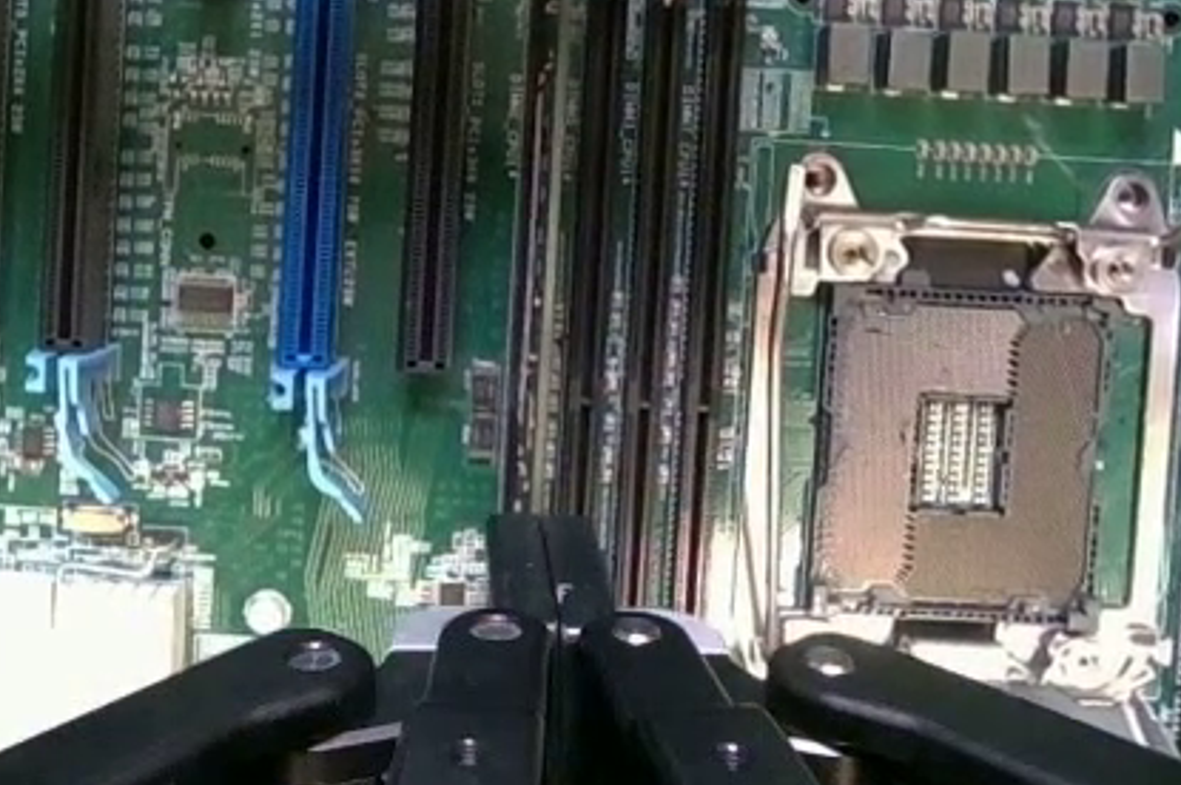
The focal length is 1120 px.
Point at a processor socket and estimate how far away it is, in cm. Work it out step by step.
Location: (960, 447)
Endpoints: (752, 403), (1173, 426)
Span in the image = √((1173 − 752)² + (426 − 403)²) = 422 px
Actual span ≈ 7.6 cm
Distance from the camera = focal length × actual span ÷ span in the image = 1120 × 7.6 ÷ 422 = 20.2 cm
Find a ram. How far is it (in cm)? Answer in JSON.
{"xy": [530, 246], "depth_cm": 19.7}
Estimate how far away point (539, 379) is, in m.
0.197
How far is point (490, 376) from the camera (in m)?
0.199
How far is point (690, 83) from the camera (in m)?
0.197
